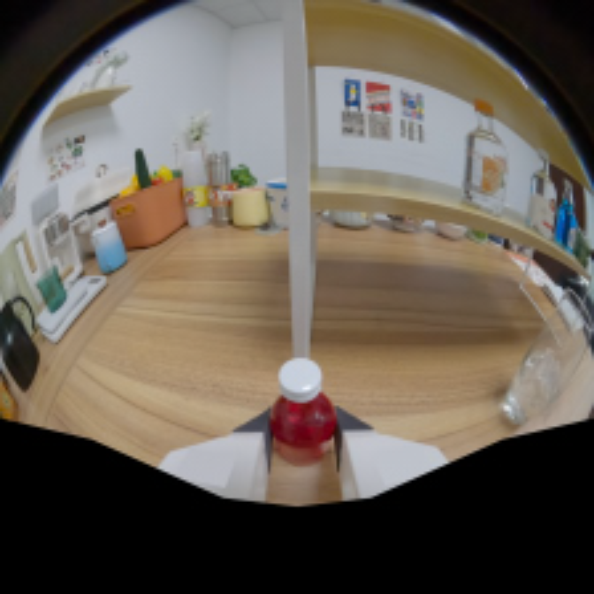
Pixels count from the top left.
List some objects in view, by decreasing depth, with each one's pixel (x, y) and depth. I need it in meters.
white flower: [197, 125], 0.903 m
yellow pot: [250, 210], 0.503 m
orange storage basket: [144, 218], 0.437 m
green cucumber: [144, 178], 0.387 m

